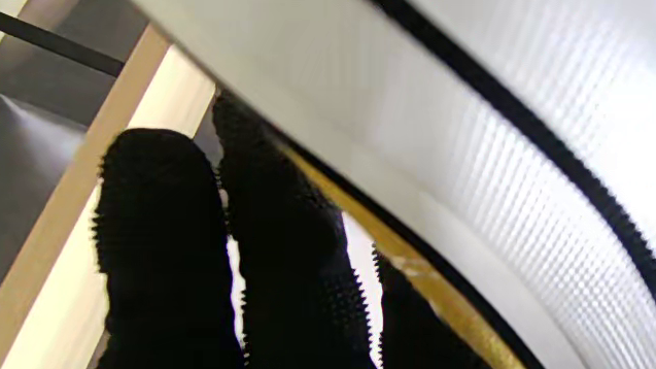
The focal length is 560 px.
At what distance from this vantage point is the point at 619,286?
6.7 cm

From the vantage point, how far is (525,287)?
68mm

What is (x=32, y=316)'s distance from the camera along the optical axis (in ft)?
0.762

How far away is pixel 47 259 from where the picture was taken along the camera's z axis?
23.4cm

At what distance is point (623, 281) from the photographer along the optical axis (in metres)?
0.067

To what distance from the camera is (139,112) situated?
27.2cm

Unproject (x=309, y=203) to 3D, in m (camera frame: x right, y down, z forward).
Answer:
(-0.003, 0.003, 0.097)

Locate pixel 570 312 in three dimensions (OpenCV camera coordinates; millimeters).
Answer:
(31, 17, 68)

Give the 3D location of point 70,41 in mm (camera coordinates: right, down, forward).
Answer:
(-195, -110, 489)

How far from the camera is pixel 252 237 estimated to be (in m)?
0.097

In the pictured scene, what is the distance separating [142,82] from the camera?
0.884 feet

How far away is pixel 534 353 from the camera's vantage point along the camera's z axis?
0.070 metres
